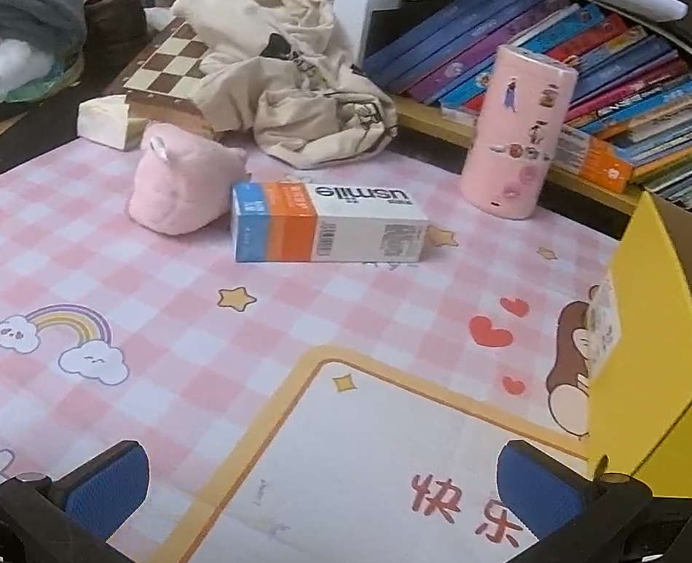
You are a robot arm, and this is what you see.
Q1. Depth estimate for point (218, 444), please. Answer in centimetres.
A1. 26

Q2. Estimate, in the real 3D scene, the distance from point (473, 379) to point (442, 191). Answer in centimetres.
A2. 27

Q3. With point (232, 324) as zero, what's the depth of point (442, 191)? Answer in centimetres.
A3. 22

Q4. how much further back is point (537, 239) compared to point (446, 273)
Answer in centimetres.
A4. 8

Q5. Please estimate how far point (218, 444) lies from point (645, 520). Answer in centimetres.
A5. 23

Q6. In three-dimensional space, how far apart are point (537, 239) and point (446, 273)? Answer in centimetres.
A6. 14

